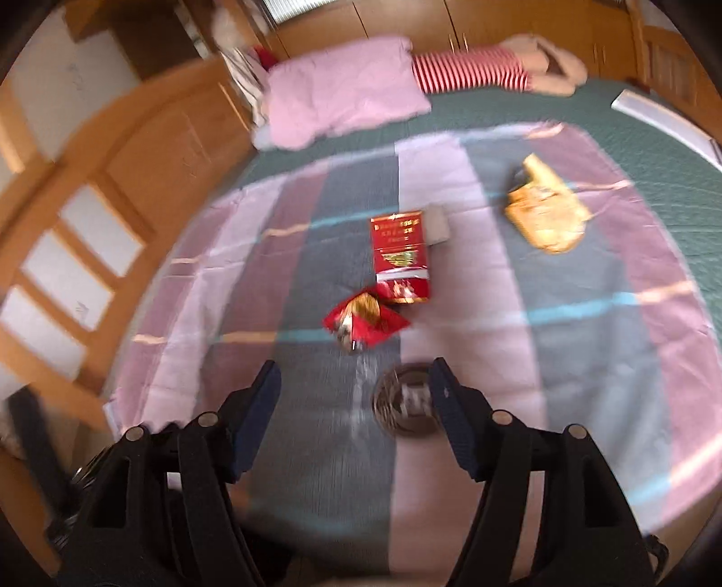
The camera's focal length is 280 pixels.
Operator: Distance of the surface at (307, 122) relative to the red packet at (400, 253) in cm? Roughly is fine. (Use missing if it's out of view.)
Robot: 65 cm
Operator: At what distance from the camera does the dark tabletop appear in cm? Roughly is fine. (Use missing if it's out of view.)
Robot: missing
Operator: In this picture, how far from the camera is the surface at (352, 151) in cm? Roughly is fine.
Robot: 60 cm
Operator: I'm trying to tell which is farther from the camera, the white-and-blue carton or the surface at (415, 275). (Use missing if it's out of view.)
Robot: missing
Operator: Along the viewing direction, how far away is the small round dark lid in cm? Roughly is fine. (Use missing if it's out of view.)
Robot: 23 cm
Operator: How far do you reckon the surface at (135, 365) is from the pink pillow at (343, 90) in cm? Roughly is fine. (Use missing if it's out of view.)
Robot: 87 cm
